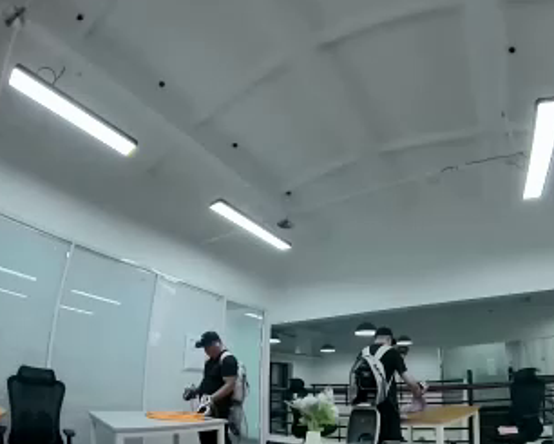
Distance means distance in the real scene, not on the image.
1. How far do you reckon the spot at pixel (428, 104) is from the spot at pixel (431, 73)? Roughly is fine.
The distance is about 1 foot.
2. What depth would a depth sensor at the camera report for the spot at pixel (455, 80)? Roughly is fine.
The spot at pixel (455, 80) sits about 7 feet away.
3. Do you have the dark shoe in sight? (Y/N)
N
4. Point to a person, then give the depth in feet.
(219, 385), 8 feet
